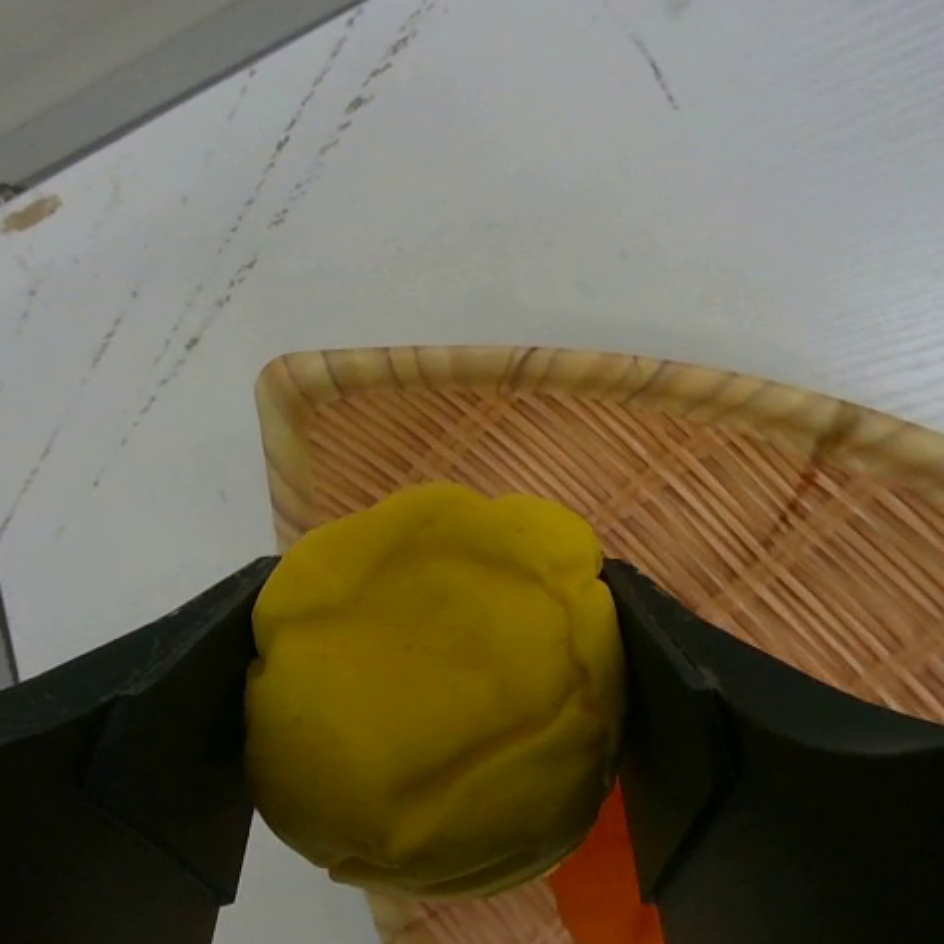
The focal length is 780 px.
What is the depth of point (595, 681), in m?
0.104
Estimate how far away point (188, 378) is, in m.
0.275
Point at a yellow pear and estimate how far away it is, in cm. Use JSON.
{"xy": [434, 659], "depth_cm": 10.4}
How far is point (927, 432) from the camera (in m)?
0.167
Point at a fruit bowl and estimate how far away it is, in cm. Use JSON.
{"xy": [801, 519], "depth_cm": 19.1}
